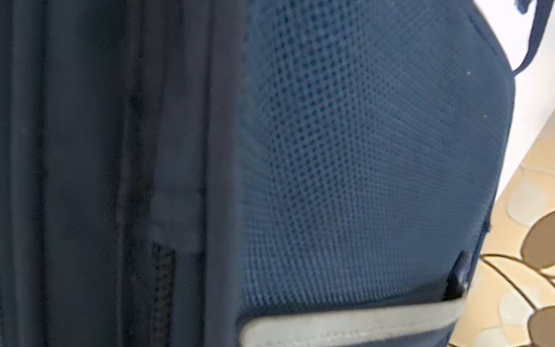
range the spot at pixel (x=542, y=109) to the spot at pixel (x=123, y=212) (metres)	0.694
the spot at pixel (x=458, y=246) z distance from camera (metres)	0.172
estimated 3D distance, the spot at pixel (x=449, y=270) to the spot at pixel (x=458, y=246) (metres)	0.010
depth reading for the spot at pixel (x=123, y=212) (metres)	0.080
the spot at pixel (x=542, y=109)/the spot at pixel (x=182, y=320) farther from lens	spot at pixel (x=542, y=109)
the spot at pixel (x=470, y=100) ↔ the spot at pixel (x=415, y=179) distance (metres)	0.043
the spot at pixel (x=415, y=179) distance from lens (metres)	0.126
